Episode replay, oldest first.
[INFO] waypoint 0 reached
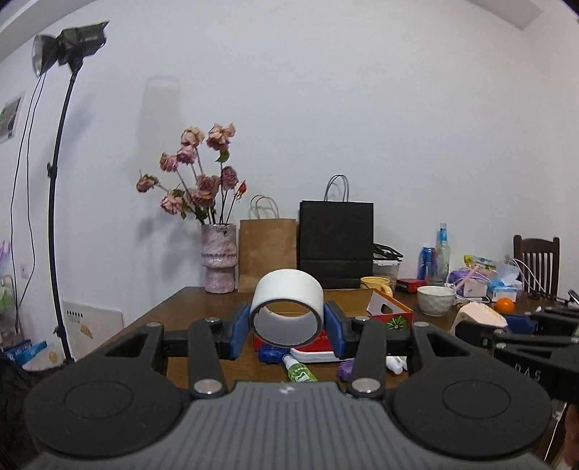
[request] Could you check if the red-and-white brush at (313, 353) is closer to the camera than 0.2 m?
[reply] no
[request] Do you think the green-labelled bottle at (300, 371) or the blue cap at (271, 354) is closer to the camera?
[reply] the green-labelled bottle
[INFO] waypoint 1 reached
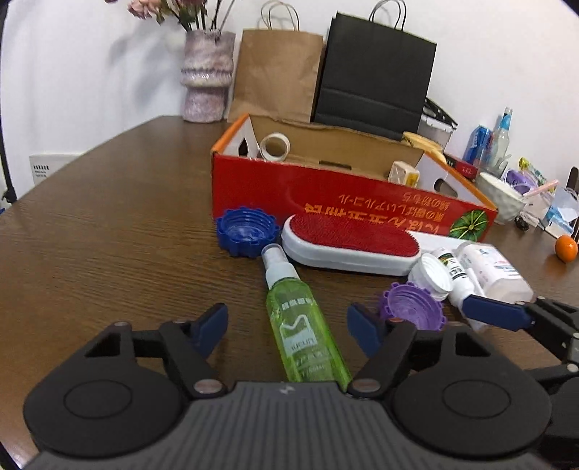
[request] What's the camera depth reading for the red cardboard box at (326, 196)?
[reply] ~0.249 m
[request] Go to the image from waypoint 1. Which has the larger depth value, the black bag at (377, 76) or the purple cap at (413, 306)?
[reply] the black bag
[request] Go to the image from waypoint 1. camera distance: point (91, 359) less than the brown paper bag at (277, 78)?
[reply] yes
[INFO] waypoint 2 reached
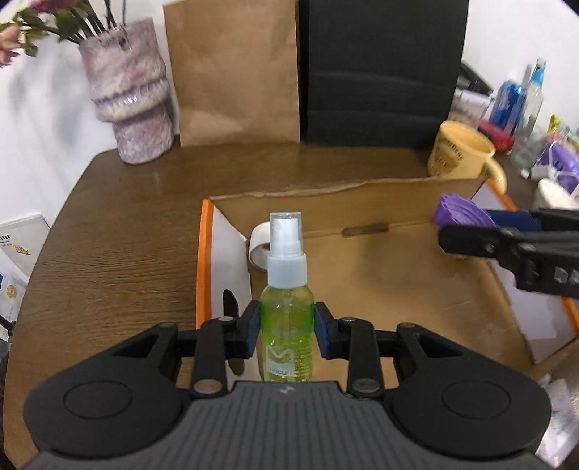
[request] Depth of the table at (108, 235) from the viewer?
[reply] ~0.302 m
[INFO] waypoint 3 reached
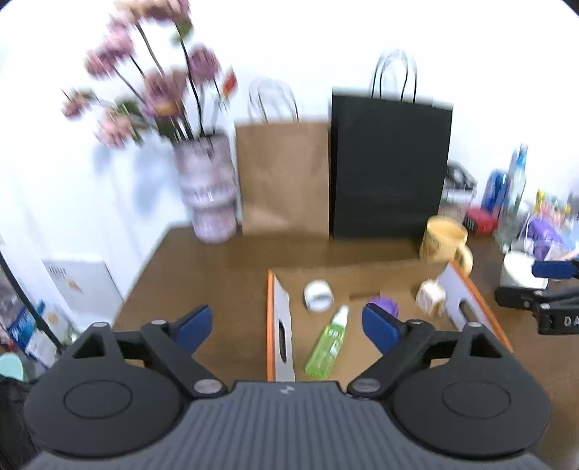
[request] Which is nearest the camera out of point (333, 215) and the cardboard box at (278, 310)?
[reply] the cardboard box at (278, 310)
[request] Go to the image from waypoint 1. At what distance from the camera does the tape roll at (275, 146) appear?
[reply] ~0.428 m
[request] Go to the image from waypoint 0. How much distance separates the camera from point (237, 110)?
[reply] ~0.981 m
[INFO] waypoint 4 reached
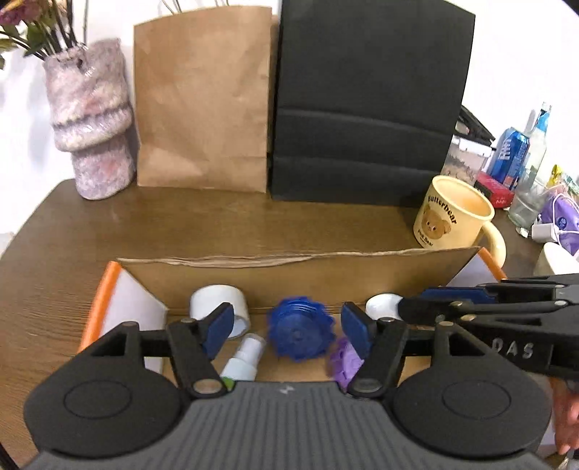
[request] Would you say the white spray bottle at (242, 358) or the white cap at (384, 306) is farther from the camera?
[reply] the white cap
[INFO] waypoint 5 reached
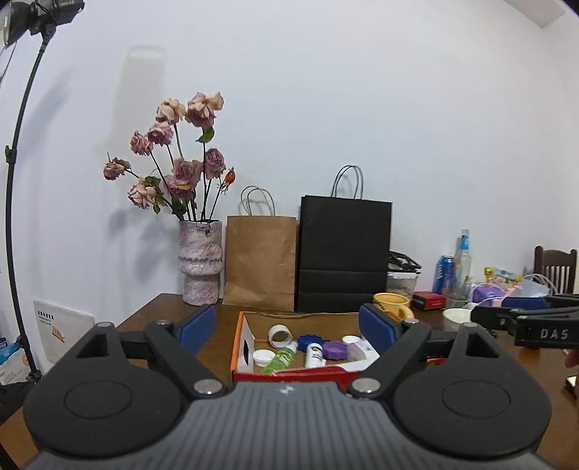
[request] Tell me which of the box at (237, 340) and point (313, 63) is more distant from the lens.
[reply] point (313, 63)
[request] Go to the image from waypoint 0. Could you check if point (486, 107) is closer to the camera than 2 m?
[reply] yes
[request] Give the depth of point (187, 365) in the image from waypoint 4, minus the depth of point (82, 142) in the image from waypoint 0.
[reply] -0.904 m
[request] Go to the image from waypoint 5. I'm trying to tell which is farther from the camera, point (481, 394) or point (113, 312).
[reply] point (113, 312)
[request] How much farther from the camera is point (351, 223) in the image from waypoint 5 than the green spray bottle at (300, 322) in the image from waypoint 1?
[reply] 0.583 m
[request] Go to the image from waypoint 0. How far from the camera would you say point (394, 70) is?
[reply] ~0.973 m
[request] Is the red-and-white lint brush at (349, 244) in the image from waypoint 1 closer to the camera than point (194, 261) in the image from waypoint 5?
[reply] yes
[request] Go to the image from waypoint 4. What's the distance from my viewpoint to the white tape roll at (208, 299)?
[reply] ~0.189 m
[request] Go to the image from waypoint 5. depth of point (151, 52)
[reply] ~0.744 m
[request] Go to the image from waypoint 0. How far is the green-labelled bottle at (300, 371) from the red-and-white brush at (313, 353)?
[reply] ~0.074 m
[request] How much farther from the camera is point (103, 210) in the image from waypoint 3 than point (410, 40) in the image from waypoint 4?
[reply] 0.473 m
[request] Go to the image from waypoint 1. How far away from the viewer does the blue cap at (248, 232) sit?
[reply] ~0.229 m
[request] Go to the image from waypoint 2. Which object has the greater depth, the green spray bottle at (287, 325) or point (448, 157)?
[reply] point (448, 157)
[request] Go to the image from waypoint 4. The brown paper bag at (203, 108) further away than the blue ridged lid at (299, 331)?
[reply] yes
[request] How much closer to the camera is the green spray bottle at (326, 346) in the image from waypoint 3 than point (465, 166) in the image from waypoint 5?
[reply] 0.472 m
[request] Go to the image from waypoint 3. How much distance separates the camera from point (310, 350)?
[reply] ~0.378 m
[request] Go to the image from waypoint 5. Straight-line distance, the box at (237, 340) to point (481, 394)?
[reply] ~0.397 m
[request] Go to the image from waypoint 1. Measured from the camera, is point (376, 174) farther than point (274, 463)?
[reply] yes
